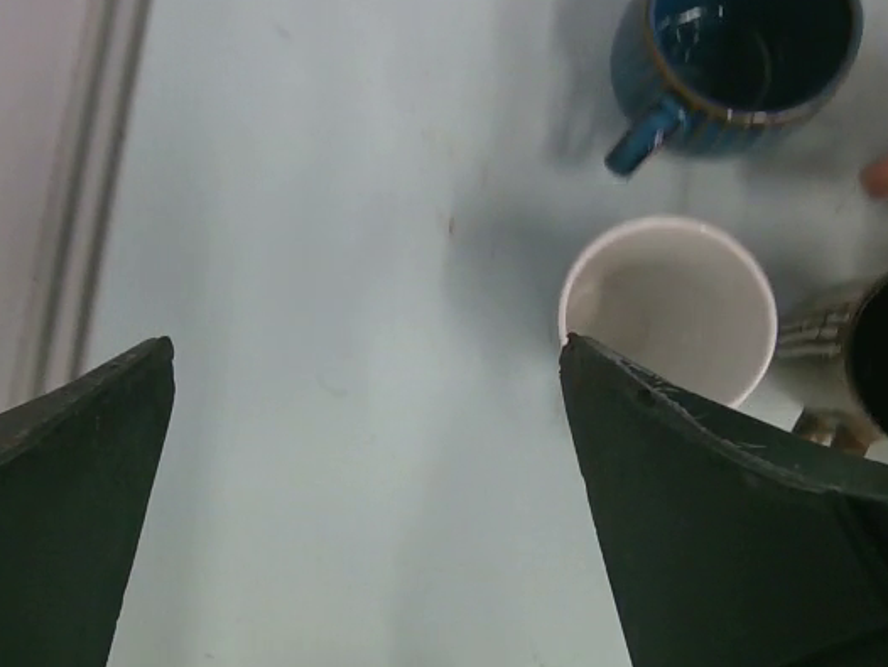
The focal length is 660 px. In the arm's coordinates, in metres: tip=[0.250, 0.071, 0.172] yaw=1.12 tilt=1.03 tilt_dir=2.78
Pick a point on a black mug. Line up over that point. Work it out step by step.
Black mug: at (885, 357)
Going straight down, the gripper lands at: (424, 362)
Offset right in the image: about 0.163 m
Offset up in the image: about -0.001 m
Image right, in the arm's axes = (cos(yaw), sin(yaw)) = (cos(1.12), sin(1.12)) = (0.436, 0.900)
Image up, in the arm's axes = (-sin(yaw), cos(yaw)) = (-0.900, 0.436)
Move = offset right * image right + offset up * image up = 0.163 * (0.436, 0.900) + (-0.001) * (-0.900, 0.436) = (0.072, 0.146) m
New position = tip + move = (0.250, 0.071) + (0.072, 0.146) = (0.322, 0.217) m
Length of the move = sqrt(0.072^2 + 0.146^2) = 0.163 m
Lined up already (within 0.02 m)? 0.163 >= 0.02, so no
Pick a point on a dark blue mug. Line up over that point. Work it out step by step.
Dark blue mug: at (741, 36)
Going straight down, the gripper lands at: (424, 362)
Offset right in the image: about 0.142 m
Offset up in the image: about 0.138 m
Image right, in the arm's axes = (cos(yaw), sin(yaw)) = (cos(1.12), sin(1.12)) = (0.436, 0.900)
Image up, in the arm's axes = (-sin(yaw), cos(yaw)) = (-0.900, 0.436)
Move = offset right * image right + offset up * image up = 0.142 * (0.436, 0.900) + 0.138 * (-0.900, 0.436) = (-0.062, 0.188) m
New position = tip + move = (0.250, 0.071) + (-0.062, 0.188) = (0.188, 0.259) m
Length of the move = sqrt((-0.062)^2 + 0.188^2) = 0.198 m
Lined up already (within 0.02 m)? 0.198 >= 0.02, so no
